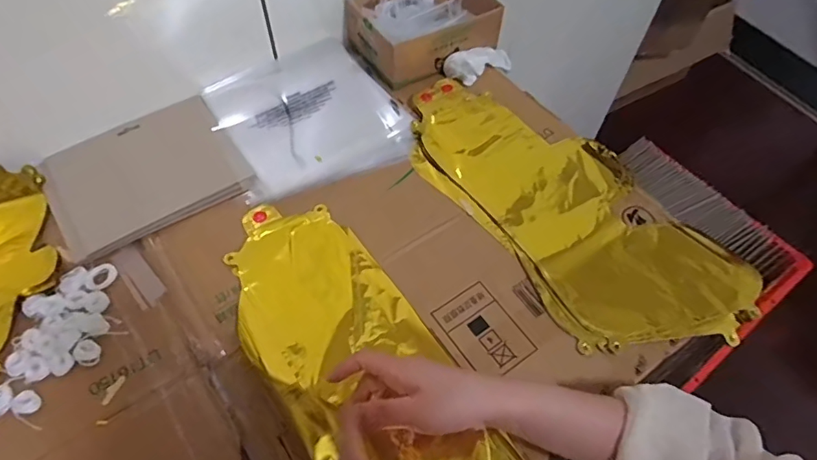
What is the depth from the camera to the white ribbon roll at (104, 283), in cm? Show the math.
Edge pixels: (86, 277), (116, 277)
Actual size across the view ≈ 3.1 cm
Apparent size = 116 - 86 = 30 px
Focal length ≈ 510 px
Depth = focal length × actual size / apparent size = 510 × 3.1 / 30 = 52.7 cm
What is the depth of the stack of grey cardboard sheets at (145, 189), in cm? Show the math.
Edge pixels: (53, 216), (228, 137)
Actual size across the view ≈ 22.1 cm
Apparent size = √((228 - 53)² + (216 - 137)²) = 192 px
Depth = focal length × actual size / apparent size = 510 × 22.1 / 192 = 58.7 cm
